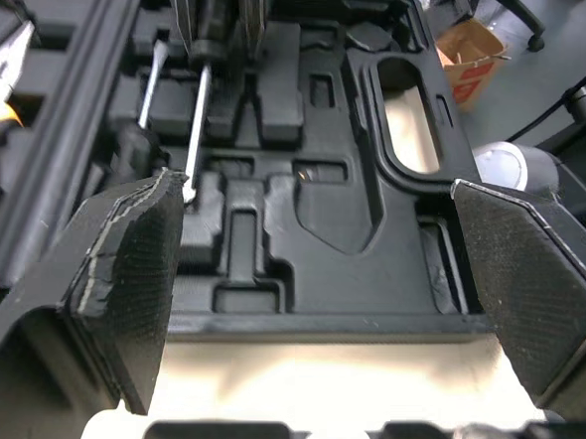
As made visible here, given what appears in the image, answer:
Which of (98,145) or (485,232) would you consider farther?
(98,145)

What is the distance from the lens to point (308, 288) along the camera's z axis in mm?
153

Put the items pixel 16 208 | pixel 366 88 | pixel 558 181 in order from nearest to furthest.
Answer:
pixel 16 208 < pixel 366 88 < pixel 558 181

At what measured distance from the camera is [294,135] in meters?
0.196

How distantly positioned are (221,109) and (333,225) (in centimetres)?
8.0

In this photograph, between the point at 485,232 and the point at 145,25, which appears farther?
the point at 145,25

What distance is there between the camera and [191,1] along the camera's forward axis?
0.173 metres

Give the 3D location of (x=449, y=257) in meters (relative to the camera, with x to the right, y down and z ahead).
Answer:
(0.071, 0.017, 0.176)

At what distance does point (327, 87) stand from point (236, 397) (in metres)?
0.173

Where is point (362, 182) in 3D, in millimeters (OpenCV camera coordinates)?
(34, -18, 192)

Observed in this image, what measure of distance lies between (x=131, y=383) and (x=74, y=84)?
0.534 ft

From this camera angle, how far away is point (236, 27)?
192 millimetres

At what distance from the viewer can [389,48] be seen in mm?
243

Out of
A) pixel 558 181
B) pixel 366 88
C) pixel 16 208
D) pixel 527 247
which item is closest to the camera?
pixel 527 247

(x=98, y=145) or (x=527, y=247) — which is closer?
(x=527, y=247)

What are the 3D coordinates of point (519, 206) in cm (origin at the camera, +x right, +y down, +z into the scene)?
(4.3, -0.3, 7.4)

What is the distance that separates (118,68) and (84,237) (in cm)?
16.0

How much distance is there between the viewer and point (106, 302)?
5.6 centimetres

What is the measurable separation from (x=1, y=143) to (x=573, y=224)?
0.201m

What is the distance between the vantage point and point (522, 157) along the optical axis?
0.337 meters

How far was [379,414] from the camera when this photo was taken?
160 mm

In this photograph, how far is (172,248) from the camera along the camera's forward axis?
3.46 inches

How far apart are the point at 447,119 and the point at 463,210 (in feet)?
0.403
